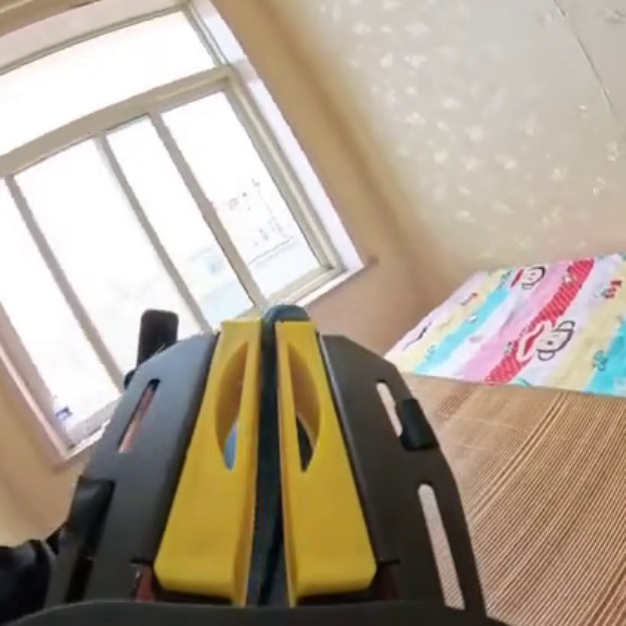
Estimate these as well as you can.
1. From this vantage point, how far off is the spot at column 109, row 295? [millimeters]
2178 millimeters
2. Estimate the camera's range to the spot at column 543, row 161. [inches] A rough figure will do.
62 inches
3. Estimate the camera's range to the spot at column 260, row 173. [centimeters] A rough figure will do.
260 centimeters
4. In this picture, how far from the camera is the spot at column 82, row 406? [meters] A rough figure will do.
2.08 meters
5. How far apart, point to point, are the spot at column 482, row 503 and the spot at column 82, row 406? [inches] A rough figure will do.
82 inches
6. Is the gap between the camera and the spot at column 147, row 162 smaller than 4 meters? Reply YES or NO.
YES
